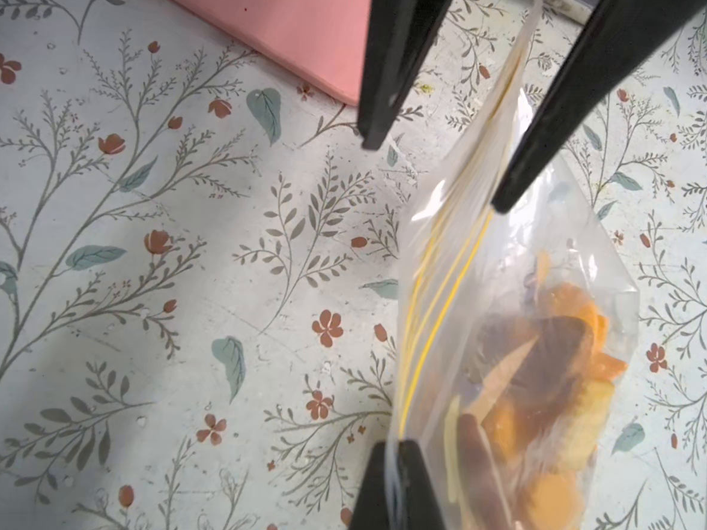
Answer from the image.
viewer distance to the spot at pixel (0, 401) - 18.4 cm
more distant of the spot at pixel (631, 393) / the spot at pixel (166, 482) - the spot at pixel (631, 393)
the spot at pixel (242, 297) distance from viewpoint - 21.2 cm
